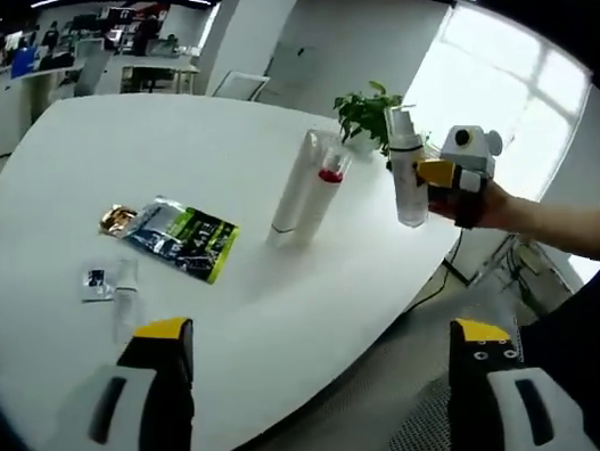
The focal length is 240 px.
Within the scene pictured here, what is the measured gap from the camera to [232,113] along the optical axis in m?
0.90

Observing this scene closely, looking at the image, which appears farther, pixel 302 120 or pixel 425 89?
pixel 425 89

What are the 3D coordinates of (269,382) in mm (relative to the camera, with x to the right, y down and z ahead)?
(-36, 164, 213)

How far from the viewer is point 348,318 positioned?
318mm

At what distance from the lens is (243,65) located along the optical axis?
2431 millimetres

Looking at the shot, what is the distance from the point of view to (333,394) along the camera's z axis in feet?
0.74

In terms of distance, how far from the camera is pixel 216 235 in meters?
0.35

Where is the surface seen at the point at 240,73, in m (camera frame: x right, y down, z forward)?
(-0.332, -0.796, 1.063)

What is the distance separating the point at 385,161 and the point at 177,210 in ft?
3.60

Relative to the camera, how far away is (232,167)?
1.751 ft

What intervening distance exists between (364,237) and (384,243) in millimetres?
52

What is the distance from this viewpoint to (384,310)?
349mm

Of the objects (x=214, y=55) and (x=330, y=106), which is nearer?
(x=214, y=55)

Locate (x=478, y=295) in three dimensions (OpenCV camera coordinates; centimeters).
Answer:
(25.1, 10.4, 26.2)

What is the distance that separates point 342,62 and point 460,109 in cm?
160.8

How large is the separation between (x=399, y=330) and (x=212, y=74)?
2989mm

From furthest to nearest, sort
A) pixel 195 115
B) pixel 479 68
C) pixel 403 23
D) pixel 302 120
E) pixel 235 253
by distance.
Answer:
pixel 403 23 → pixel 479 68 → pixel 302 120 → pixel 195 115 → pixel 235 253

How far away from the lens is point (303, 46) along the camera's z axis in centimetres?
283.7

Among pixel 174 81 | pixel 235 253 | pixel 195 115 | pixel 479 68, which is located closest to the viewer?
pixel 235 253

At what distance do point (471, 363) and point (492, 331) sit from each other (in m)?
0.03

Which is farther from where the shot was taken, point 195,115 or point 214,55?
point 214,55

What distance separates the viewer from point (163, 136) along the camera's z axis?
53.9 cm

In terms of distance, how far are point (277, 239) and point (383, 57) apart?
9.318 ft
